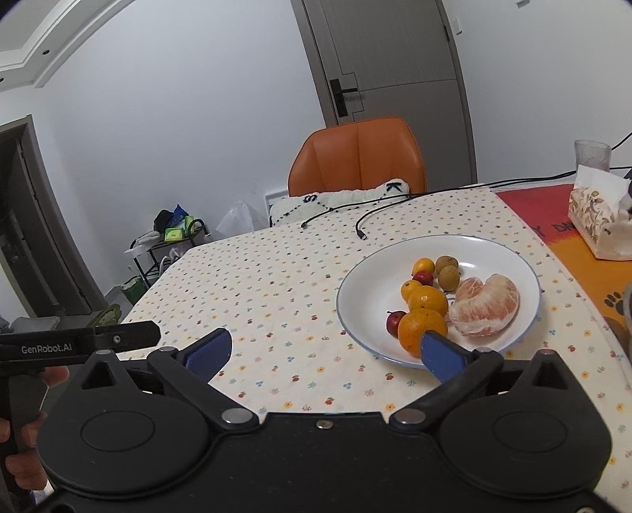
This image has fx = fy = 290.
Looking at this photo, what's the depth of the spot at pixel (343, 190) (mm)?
approximately 932 mm

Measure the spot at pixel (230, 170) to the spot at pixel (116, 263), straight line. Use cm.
approximately 153 cm

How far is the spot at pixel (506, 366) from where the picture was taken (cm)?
approximately 7 cm

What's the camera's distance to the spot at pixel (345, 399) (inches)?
approximately 9 in

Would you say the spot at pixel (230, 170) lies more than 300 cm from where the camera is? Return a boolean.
false

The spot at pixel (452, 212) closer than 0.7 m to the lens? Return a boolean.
true

